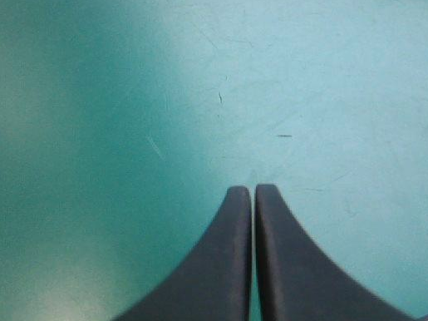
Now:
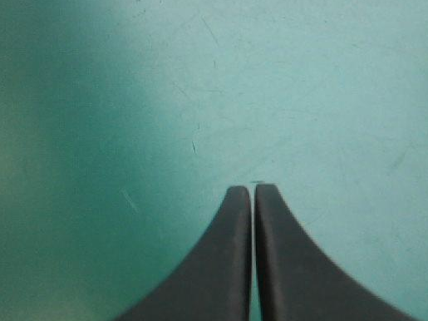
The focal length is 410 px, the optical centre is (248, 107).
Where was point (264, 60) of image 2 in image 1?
[296, 11]
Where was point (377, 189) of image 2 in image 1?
[409, 149]
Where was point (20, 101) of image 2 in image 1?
[46, 43]
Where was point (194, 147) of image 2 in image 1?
[221, 98]
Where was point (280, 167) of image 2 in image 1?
[308, 122]
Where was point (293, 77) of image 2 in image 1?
[326, 30]
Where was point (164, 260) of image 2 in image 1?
[188, 207]
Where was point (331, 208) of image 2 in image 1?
[359, 166]
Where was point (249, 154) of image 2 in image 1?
[277, 107]
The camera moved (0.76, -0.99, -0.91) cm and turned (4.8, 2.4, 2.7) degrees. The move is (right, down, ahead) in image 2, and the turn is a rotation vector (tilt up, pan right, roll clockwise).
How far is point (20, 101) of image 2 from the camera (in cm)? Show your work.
In image 1: (46, 43)
Lens distortion: small
With the camera's turn undone = (46, 43) rotated by (-4.8, -2.4, -2.7) degrees = (24, 87)
Parallax in y = 87 − 101 = -14 px
Pixels from centre = 87 − 107 = -20 px
Depth = (focal length × move down − pixels from centre × move ahead) ÷ parallax = (410 × (-0.99) − (-20) × (-0.91)) ÷ (-14) = (-405.9 − 18.2) ÷ (-14) = -424.1 ÷ (-14) = 30.3 cm
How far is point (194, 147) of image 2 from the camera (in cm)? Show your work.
In image 1: (221, 98)
Lens distortion: small
With the camera's turn undone = (221, 98) rotated by (-4.8, -2.4, -2.7) degrees = (204, 134)
Parallax in y = 134 − 147 = -13 px
Pixels from centre = 134 − 107 = 27 px
Depth = (focal length × move down − pixels from centre × move ahead) ÷ parallax = (410 × (-0.99) − 27 × (-0.91)) ÷ (-13) = (-405.9 − (-24.57)) ÷ (-13) = -381.33 ÷ (-13) = 29.3 cm
